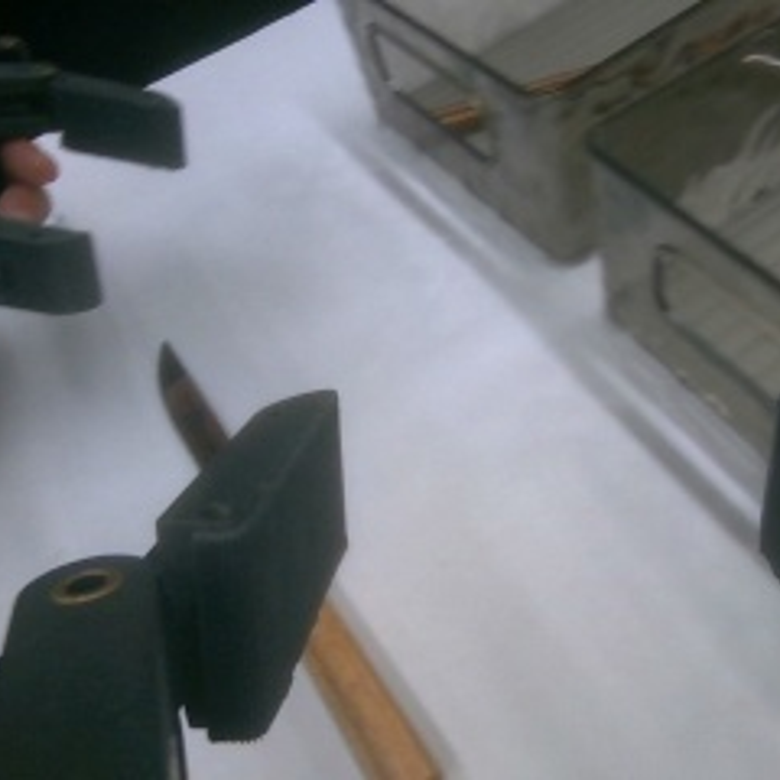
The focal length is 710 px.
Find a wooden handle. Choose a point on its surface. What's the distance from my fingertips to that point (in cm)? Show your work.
Where the fingertips would meet: pixel (545, 431), depth ~ 11.2 cm
Wooden handle: pixel (388, 742), depth ~ 18.2 cm
Forward = object depth - fingertip depth = 18.2 - 11.2 = 7.0 cm
Right of the fingertips ~ -3.5 cm
Down from the fingertips ~ 8.5 cm
Distance = sqrt(forward**2 + right**2 + down**2) = sqrt(7.0**2 + (-3.5)**2 + 8.5**2) = 11.6 cm
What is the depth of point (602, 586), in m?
0.207
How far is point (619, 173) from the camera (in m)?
0.191
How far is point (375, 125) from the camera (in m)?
0.349
